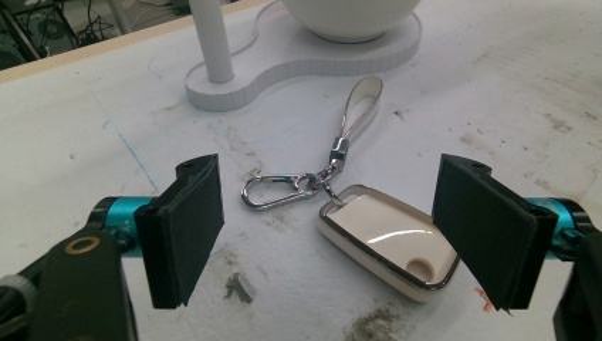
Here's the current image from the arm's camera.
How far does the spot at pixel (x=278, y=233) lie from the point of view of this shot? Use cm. About 16.7 cm.
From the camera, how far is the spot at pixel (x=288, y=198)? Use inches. About 7.1 in.
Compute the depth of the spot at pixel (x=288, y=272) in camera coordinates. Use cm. About 15.3 cm.
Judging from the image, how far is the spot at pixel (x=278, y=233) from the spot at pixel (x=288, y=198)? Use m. About 0.023 m.
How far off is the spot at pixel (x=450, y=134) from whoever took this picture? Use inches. About 8.6 in.
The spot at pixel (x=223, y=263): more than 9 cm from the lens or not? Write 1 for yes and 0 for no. 1
